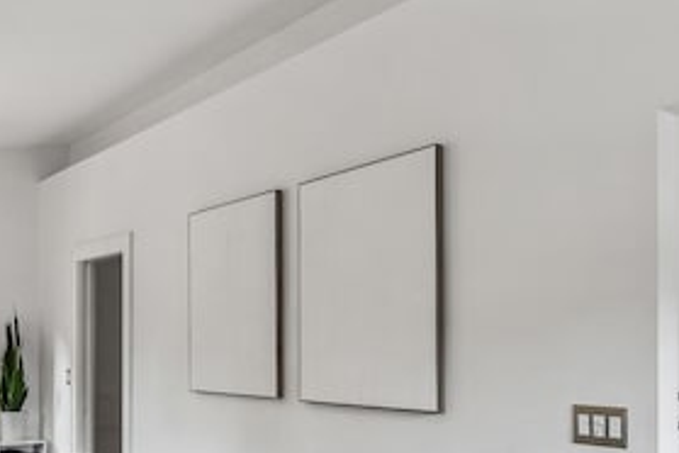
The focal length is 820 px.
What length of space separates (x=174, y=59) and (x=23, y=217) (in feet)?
7.87

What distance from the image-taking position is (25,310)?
5927 mm

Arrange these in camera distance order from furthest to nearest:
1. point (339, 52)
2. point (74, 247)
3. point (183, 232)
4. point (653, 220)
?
1. point (74, 247)
2. point (183, 232)
3. point (339, 52)
4. point (653, 220)

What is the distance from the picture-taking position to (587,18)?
2746mm

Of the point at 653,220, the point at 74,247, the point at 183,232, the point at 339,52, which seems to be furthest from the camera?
the point at 74,247

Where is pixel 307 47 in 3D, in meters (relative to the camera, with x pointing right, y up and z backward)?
(-0.17, 0.81, -3.90)

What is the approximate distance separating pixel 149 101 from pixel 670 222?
3392mm

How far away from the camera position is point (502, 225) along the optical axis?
9.52 ft

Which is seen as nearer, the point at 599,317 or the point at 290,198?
the point at 599,317

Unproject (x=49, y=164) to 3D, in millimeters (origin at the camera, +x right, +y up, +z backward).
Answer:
(-2263, 497, -6199)

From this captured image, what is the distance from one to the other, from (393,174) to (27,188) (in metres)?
3.82

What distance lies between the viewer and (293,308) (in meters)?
3.66

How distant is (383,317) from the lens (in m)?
3.19

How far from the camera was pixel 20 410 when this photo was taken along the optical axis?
5.60 metres

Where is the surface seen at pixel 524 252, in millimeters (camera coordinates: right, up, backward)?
(584, -94, -2833)

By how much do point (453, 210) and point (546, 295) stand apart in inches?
18.5

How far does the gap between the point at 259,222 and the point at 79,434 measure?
8.25ft

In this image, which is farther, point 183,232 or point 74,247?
point 74,247

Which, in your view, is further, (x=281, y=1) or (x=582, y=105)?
(x=281, y=1)

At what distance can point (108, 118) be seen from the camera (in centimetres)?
551

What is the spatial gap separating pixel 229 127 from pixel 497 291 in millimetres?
1740

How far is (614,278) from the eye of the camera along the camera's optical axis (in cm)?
260

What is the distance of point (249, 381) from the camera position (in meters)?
3.79
